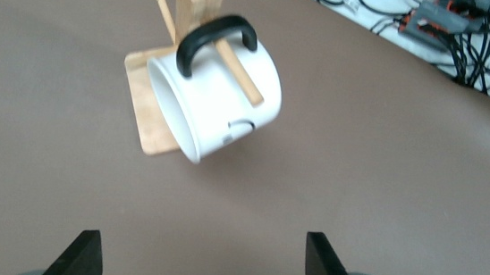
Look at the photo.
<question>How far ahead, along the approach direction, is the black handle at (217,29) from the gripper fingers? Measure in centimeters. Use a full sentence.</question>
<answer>Only counting the approach direction, the black handle at (217,29) is forward of the fingertip plane by 8.2 centimeters.</answer>
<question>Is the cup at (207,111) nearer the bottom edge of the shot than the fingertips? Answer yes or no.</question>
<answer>No.</answer>
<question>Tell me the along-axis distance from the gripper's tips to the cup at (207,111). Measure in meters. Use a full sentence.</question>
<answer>In the gripper's forward direction, the gap from the tips to the cup at (207,111) measures 0.100 meters.</answer>
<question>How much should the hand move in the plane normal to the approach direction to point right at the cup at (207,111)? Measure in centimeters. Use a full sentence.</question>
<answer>The alignment correction needed for the cup at (207,111) in the gripper's frame is 0.3 centimeters left and 6.0 centimeters up.</answer>
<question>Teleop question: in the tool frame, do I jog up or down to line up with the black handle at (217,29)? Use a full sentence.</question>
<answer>In the gripper frame, pointing straight at the black handle at (217,29) requires the gripper to move up.</answer>
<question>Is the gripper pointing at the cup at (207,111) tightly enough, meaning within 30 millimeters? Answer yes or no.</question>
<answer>no</answer>
